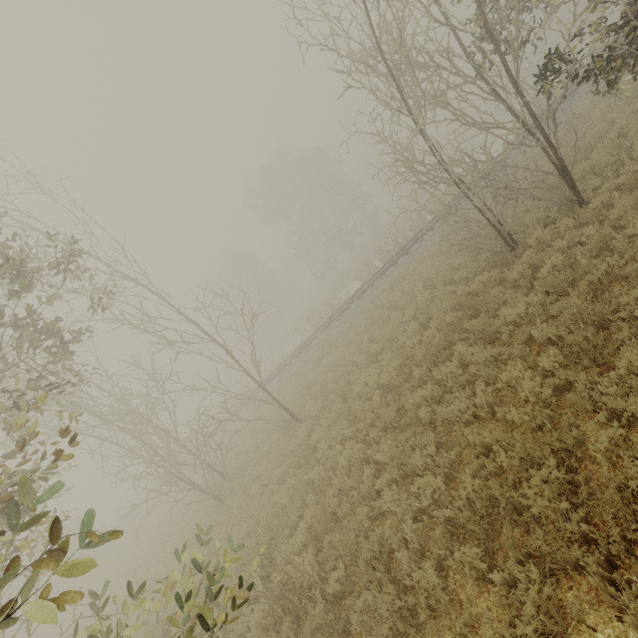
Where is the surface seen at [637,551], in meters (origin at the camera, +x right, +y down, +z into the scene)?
(3.36, 2.45, 3.36)

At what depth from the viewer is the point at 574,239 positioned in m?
7.85

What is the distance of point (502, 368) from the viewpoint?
6375 millimetres

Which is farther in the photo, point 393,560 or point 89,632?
point 393,560

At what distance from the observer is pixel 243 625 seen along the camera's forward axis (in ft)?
21.0

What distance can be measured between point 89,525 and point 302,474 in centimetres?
894

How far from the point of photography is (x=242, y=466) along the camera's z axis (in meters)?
15.4

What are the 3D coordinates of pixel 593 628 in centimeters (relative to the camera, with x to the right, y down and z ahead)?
(276, 311, 321)

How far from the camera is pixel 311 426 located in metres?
12.2

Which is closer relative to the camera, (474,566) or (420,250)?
(474,566)

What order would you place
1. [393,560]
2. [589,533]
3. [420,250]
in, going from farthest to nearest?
[420,250] → [393,560] → [589,533]

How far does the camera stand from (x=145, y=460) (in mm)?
12227

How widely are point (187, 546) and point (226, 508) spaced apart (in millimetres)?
1866

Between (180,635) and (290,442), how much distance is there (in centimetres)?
937

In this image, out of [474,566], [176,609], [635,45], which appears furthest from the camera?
[176,609]

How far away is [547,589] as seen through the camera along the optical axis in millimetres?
3201

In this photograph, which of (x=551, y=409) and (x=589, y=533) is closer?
(x=589, y=533)

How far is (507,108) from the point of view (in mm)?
8648

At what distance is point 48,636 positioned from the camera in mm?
19891

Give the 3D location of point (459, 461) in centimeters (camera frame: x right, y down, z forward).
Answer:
(261, 265, 595)

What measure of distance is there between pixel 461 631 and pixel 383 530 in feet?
7.15
